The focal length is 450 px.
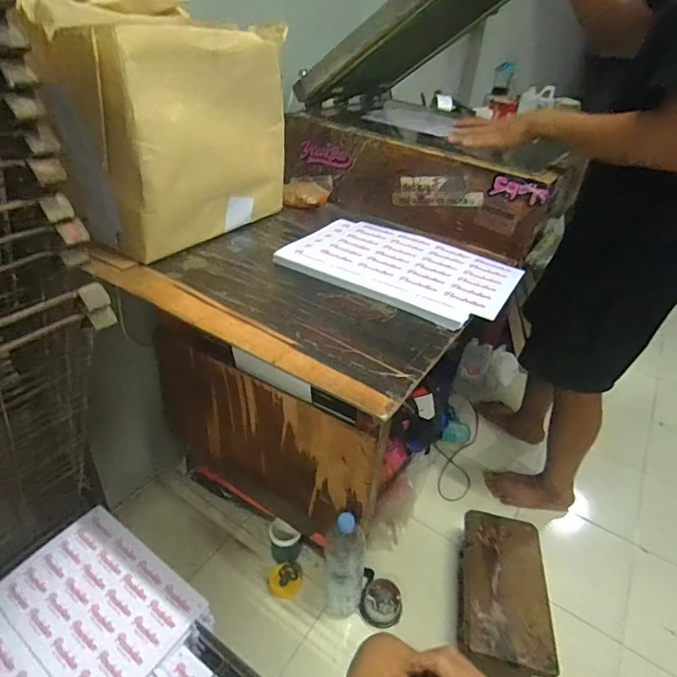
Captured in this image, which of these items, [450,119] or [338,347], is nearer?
[338,347]

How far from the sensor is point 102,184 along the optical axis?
0.686 metres

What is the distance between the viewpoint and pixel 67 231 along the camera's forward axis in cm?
41.7

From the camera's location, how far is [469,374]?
63.67 inches

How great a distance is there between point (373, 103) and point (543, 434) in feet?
3.827

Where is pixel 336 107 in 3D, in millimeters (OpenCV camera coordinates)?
(-6, -605, 1191)

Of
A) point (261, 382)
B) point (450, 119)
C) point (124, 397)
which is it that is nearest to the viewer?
point (261, 382)

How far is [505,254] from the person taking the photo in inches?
33.90

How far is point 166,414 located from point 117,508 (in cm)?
26.9

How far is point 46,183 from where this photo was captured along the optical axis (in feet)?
1.264

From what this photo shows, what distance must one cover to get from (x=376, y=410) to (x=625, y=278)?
0.853m

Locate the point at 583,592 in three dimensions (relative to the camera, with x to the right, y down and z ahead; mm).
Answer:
(604, 625, 1120)

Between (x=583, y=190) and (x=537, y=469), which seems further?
(x=537, y=469)

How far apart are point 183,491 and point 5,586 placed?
1.588ft

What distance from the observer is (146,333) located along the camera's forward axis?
3.453 ft

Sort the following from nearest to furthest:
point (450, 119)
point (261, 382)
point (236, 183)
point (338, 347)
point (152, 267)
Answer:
point (338, 347) → point (152, 267) → point (236, 183) → point (261, 382) → point (450, 119)

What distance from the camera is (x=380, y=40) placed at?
0.904m

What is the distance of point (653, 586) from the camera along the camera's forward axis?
46.13 inches

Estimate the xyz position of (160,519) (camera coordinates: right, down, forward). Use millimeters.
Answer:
(-464, 473, 1188)

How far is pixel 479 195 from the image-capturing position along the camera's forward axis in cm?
84.4

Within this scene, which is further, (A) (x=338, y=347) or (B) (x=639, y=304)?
(B) (x=639, y=304)

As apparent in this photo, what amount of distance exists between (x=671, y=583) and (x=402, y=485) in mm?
723

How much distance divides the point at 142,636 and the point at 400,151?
0.971 m
